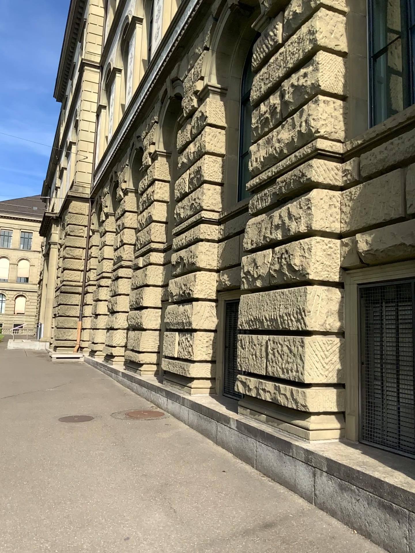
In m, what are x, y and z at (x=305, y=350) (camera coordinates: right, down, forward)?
(0.98, 0.80, 4.61)

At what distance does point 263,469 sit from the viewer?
470 cm

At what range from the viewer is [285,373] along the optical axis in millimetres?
4855

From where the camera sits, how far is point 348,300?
4.68 meters

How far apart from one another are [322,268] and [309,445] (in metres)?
1.69

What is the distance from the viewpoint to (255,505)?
395cm

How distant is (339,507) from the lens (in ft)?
12.0

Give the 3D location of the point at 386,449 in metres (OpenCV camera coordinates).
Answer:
(1.65, 1.64, 4.22)

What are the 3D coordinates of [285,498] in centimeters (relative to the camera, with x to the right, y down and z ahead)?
(70, 203, 408)

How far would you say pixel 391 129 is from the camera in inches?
170

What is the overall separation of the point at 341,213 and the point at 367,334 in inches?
48.8

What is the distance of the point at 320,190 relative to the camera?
4.78 meters

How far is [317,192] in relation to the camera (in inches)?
188

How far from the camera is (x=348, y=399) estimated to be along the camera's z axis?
4.54 m
